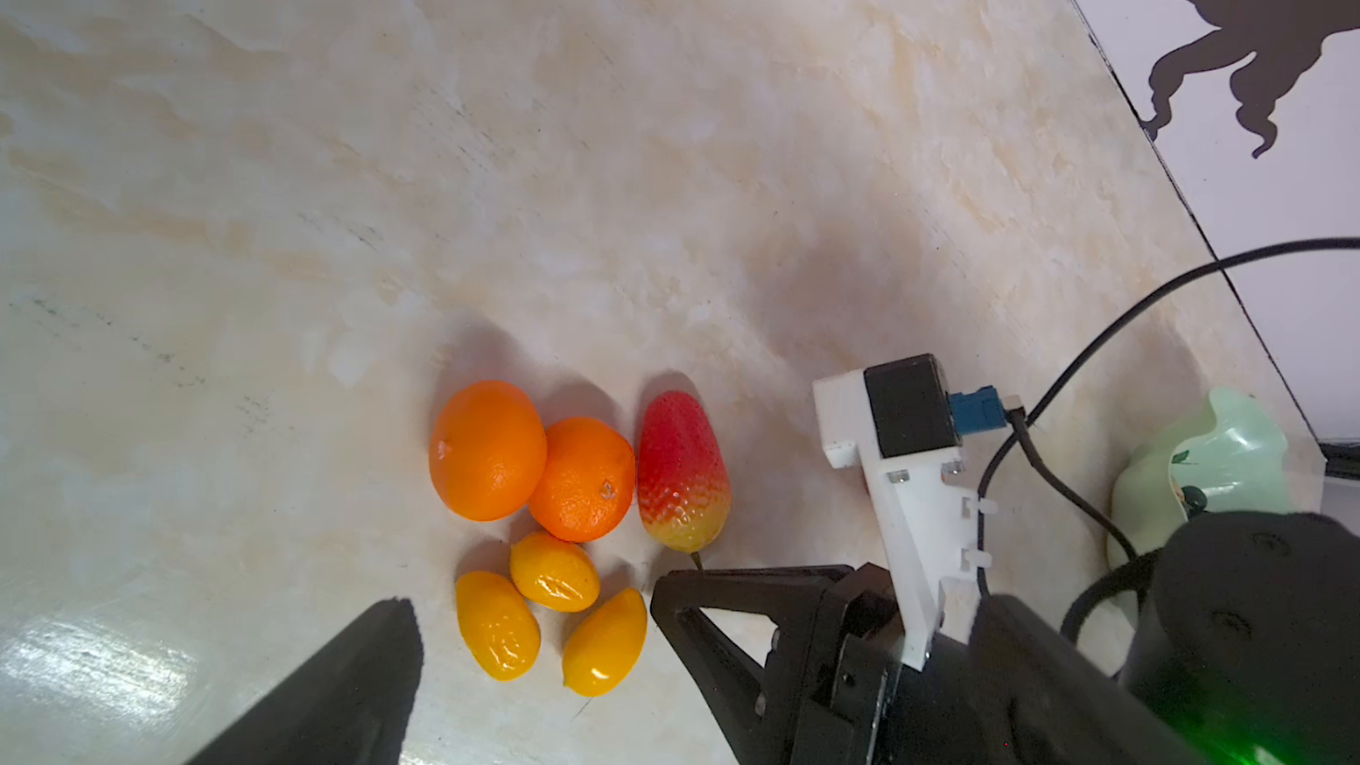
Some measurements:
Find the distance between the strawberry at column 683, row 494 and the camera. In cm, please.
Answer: ~23.7 cm
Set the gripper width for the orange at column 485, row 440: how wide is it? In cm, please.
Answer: ~3.7 cm
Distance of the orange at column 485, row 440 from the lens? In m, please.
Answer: ~0.190 m
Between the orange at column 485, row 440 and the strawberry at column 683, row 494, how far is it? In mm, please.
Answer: ~85 mm
